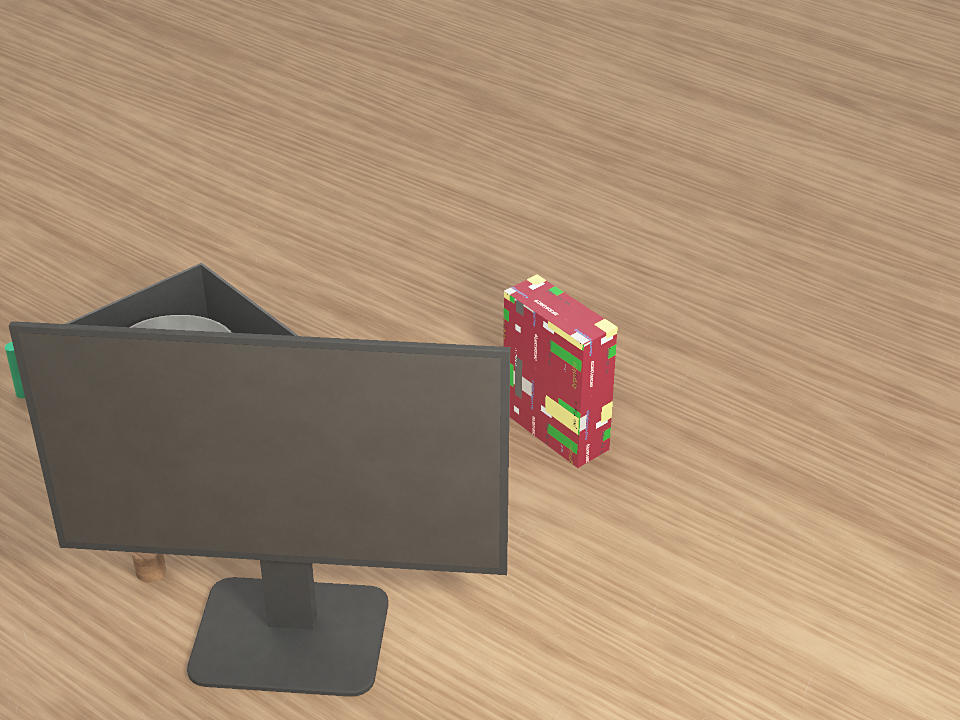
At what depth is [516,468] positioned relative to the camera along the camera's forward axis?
82.96 inches

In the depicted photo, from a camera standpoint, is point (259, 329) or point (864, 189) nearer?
point (259, 329)

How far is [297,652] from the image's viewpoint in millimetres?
1838

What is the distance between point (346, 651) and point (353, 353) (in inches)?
16.90

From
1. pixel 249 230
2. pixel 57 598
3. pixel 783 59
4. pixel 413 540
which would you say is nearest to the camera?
pixel 413 540

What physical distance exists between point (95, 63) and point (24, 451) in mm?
1147

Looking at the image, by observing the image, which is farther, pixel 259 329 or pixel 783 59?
pixel 783 59

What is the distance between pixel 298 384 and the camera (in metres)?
1.622

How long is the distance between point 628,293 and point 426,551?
798 millimetres

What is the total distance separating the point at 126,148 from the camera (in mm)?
2779

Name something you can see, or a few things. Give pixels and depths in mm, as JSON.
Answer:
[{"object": "monitor", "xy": [274, 476], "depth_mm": 1704}, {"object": "cylinder", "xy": [149, 566], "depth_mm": 1923}]

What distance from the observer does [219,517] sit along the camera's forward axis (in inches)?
68.91

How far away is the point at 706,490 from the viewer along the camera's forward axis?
2.072 metres

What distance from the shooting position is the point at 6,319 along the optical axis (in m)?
2.376

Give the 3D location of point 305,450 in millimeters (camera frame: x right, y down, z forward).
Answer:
(-187, 97, 1677)

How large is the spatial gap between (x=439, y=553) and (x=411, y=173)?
3.609 ft

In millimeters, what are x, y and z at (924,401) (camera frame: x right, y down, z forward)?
(630, 59, 2218)

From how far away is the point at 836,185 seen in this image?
2.678m
